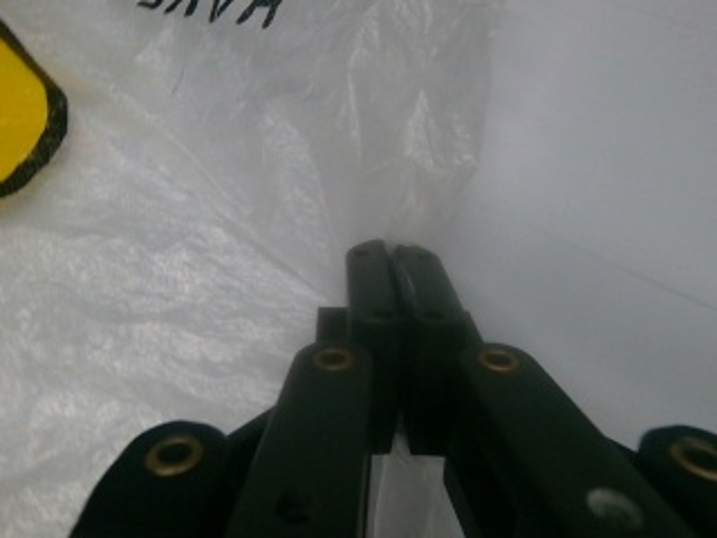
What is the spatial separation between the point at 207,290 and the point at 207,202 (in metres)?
0.03

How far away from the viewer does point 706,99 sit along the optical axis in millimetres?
145

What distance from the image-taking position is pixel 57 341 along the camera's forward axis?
95mm

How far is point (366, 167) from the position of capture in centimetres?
12.1

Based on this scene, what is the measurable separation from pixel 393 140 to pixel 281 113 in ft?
0.10

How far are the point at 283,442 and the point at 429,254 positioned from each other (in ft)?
0.18

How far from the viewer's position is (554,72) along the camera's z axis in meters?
0.15

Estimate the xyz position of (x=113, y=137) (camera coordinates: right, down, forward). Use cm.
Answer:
(-6.3, -3.4, 12.4)

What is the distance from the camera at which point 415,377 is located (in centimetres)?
7.7

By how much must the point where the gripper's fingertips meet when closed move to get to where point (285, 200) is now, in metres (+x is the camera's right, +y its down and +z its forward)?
(-0.024, -0.023, 0.003)

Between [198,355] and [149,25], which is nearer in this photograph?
[198,355]

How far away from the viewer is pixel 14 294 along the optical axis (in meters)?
0.10

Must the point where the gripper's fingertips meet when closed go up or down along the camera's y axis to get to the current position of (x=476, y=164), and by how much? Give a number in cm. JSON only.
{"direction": "up", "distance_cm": 3.3}

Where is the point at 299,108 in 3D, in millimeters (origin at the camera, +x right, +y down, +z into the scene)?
(-16, -43, 129)

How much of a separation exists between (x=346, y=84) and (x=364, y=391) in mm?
95

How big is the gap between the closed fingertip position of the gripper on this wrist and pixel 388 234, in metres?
0.01

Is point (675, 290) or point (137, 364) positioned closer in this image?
point (137, 364)

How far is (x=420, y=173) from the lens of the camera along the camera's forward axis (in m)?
0.12

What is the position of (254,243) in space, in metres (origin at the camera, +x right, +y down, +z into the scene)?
(-0.023, -0.006, 0.109)

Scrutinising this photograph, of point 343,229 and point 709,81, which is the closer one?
point 343,229

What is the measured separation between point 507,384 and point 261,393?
49 mm

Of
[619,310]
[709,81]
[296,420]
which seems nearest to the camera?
[296,420]

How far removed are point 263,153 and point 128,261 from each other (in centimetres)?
4.2

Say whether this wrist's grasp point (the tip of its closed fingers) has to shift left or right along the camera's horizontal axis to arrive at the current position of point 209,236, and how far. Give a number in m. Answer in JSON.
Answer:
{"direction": "left", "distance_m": 0.040}

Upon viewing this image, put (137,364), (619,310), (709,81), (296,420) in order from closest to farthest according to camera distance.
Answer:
(296,420) → (137,364) → (619,310) → (709,81)

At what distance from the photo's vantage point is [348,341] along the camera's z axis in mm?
73

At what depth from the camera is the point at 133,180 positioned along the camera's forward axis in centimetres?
11.7
